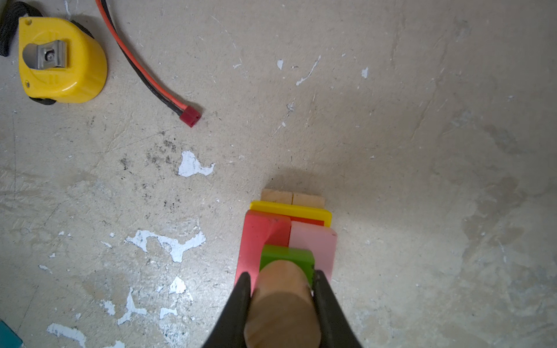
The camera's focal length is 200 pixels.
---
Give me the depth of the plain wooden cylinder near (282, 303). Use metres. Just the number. 0.069
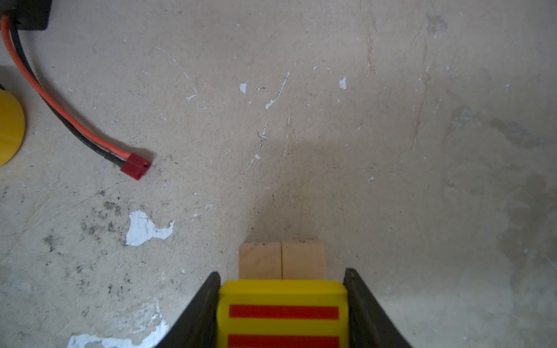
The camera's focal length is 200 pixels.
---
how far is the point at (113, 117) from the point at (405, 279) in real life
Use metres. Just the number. 0.219
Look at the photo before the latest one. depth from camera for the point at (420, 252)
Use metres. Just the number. 0.162
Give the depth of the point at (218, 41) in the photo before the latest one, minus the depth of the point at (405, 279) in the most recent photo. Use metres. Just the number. 0.044
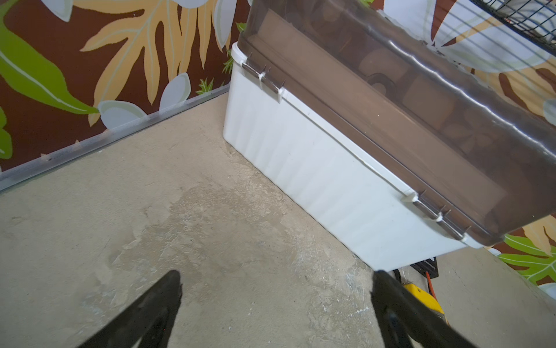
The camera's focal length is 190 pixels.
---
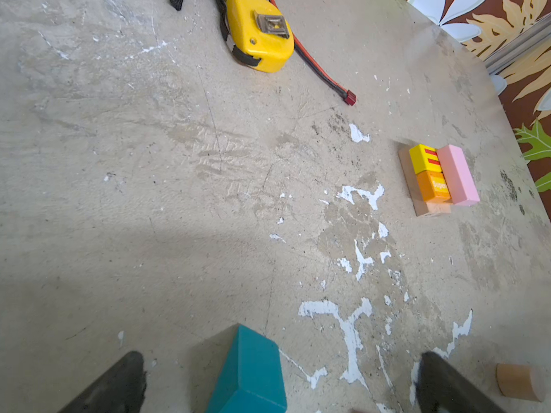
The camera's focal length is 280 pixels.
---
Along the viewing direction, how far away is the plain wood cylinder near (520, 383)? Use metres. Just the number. 0.265
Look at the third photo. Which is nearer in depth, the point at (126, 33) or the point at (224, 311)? point at (224, 311)
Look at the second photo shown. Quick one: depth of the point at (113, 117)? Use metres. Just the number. 0.136
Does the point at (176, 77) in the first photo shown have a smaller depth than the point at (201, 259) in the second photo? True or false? False
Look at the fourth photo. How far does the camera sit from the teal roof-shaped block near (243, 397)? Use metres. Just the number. 0.127
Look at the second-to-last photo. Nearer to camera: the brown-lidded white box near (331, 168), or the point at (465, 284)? brown-lidded white box near (331, 168)
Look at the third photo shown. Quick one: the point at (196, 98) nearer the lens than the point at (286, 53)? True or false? False
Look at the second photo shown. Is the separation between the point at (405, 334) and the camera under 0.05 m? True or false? False
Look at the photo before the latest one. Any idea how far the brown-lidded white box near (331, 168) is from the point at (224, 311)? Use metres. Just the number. 0.175
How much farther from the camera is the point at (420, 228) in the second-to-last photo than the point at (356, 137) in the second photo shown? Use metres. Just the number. 0.066
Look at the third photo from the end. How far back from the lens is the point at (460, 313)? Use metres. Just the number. 0.122
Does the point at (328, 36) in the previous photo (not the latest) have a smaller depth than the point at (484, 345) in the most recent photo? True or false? True
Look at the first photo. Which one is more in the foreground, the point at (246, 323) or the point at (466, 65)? point at (246, 323)
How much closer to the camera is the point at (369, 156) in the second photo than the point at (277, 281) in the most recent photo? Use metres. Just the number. 0.052
